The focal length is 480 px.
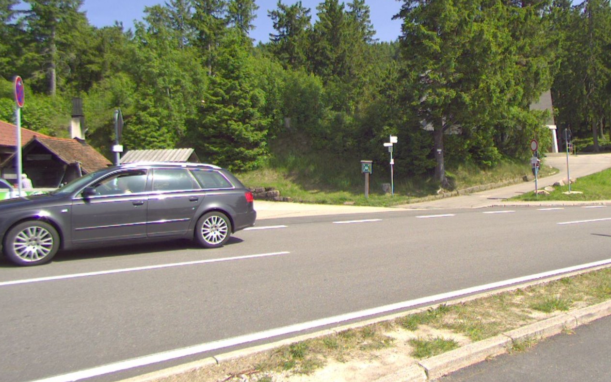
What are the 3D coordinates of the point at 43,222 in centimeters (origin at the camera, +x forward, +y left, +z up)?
(743, 377, -43)

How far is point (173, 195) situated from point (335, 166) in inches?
841

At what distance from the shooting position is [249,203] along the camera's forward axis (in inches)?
355

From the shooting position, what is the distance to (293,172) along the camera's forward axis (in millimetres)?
29043

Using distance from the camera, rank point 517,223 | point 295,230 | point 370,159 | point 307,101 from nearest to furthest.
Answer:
1. point 295,230
2. point 517,223
3. point 370,159
4. point 307,101

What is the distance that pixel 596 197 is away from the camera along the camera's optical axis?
791 inches

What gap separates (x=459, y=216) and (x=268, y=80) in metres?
23.2

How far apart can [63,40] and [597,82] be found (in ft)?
235

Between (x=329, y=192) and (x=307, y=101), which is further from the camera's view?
(x=307, y=101)

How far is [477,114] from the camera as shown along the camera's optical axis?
26.0m

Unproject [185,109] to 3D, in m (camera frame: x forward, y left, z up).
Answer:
(35.24, 8.55, 5.62)

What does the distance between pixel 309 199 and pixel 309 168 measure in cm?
389

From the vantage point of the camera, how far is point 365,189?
24356mm

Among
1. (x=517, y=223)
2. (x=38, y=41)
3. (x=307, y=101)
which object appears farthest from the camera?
(x=38, y=41)

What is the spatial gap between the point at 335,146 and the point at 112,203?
23.3 m

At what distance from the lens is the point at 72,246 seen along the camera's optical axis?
7.52 meters

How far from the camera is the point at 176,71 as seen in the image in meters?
32.0

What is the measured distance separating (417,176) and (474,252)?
19.6 m

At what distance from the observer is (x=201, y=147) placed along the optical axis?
3078 cm

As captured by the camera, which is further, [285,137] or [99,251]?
[285,137]

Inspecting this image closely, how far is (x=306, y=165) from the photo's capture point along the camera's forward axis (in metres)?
29.3

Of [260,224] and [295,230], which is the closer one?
[260,224]

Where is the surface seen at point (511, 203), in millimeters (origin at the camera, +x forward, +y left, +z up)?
(18635, -8347, -507)
